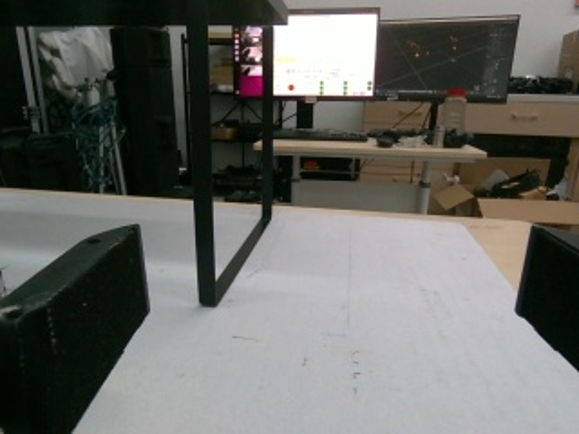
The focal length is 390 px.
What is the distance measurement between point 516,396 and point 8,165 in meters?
2.072

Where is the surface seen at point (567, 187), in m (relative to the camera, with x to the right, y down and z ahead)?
(1.590, -0.171, 2.214)

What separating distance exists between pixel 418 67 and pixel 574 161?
50.70 inches

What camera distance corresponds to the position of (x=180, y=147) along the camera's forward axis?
326.8cm

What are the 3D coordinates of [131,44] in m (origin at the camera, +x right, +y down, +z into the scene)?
(-0.923, -1.008, 2.290)

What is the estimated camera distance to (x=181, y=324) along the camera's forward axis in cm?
24.1

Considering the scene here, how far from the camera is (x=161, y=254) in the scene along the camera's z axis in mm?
348

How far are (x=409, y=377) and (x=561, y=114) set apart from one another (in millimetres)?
2519

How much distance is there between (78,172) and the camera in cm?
212.7

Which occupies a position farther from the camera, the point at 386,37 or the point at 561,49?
the point at 561,49

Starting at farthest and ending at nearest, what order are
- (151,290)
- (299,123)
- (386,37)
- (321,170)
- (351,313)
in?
1. (321,170)
2. (299,123)
3. (386,37)
4. (151,290)
5. (351,313)

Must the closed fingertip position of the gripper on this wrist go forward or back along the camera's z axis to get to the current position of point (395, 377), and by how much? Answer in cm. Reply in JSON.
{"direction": "forward", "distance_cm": 8.6}

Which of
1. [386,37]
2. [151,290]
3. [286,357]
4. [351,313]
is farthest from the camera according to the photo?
[386,37]

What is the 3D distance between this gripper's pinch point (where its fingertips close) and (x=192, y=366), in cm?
13.1

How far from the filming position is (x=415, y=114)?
2354 millimetres

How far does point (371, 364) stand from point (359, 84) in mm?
1553

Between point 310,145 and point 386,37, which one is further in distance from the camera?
point 386,37

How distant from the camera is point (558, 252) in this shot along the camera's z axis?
0.083 m

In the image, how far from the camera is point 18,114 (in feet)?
7.230

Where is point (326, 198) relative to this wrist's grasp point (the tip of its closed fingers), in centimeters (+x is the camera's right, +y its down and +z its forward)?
(16.3, -9.5, 172.2)

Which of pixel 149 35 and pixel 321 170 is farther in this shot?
pixel 149 35

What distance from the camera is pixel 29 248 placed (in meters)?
0.351

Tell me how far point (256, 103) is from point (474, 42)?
205.8 centimetres

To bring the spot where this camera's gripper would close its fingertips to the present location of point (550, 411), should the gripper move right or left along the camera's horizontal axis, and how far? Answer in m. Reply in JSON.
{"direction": "right", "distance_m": 0.109}

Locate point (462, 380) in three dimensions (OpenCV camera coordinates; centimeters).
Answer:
(8.7, 8.2, 19.6)

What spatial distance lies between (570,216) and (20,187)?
8.314 feet

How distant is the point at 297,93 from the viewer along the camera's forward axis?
166.1 cm
